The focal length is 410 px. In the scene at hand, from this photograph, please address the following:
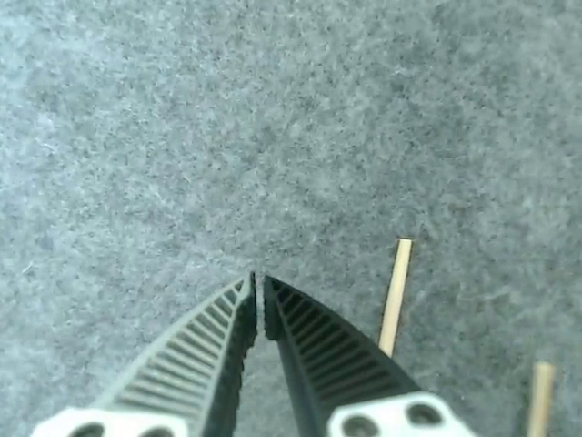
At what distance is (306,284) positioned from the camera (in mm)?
158

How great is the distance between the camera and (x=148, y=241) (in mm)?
147

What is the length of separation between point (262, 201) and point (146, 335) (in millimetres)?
65

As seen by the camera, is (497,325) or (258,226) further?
(497,325)

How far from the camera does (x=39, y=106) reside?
0.447 feet

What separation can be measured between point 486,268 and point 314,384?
11.4 cm

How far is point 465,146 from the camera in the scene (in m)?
0.160

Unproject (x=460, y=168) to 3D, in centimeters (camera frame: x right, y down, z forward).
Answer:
(6.7, -2.0, 16.1)

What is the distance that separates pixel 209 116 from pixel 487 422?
0.174 m

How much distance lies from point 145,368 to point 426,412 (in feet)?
0.190

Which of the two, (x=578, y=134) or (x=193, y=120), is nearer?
(x=193, y=120)

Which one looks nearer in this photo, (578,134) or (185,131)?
(185,131)

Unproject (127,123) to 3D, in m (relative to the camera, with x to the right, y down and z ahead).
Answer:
(-0.055, -0.033, 0.141)

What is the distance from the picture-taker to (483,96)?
158 mm

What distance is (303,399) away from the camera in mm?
86

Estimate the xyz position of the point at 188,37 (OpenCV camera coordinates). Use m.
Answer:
(-0.034, -0.062, 0.140)

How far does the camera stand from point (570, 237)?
17.3 centimetres

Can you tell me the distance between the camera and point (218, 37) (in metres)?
0.141

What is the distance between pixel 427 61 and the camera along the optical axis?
6.02 inches

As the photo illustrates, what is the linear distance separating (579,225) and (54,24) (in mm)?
213

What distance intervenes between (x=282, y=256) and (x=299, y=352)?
62mm
